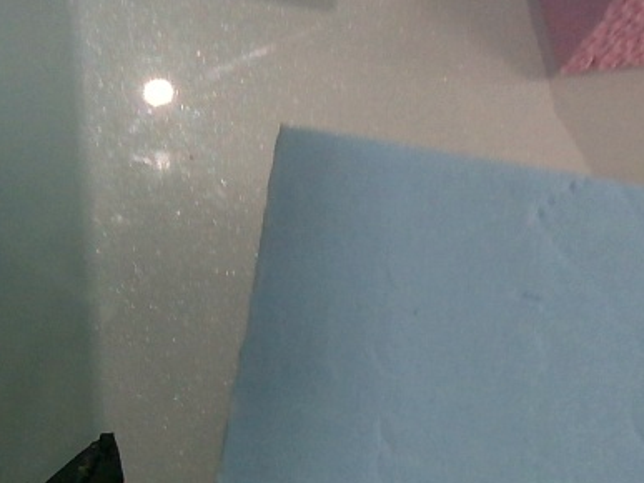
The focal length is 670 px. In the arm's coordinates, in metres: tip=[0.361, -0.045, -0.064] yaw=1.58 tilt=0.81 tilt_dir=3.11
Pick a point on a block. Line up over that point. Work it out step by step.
Block: at (533, 428)
Going straight down, the gripper lands at: (371, 429)
Offset right in the image ≈ 0.010 m
Offset up in the image ≈ -0.003 m
Image right, in the arm's axes = (cos(yaw), sin(yaw)) = (cos(1.58), sin(1.58)) = (-0.009, 1.000)
Image up, in the arm's axes = (-sin(yaw), cos(yaw)) = (-1.000, -0.009)
Move = offset right × image right + offset up × image up = 0.010 × (-0.009, 1.000) + (-0.003) × (-1.000, -0.009) = (0.003, 0.010) m
Goal = tip + move = (0.361, -0.045) + (0.003, 0.010) = (0.364, -0.035) m
Distance to move = √(0.003² + 0.010²) = 0.010 m
Lined up already (within 0.02 m)? 0.010 < 0.02, so yes
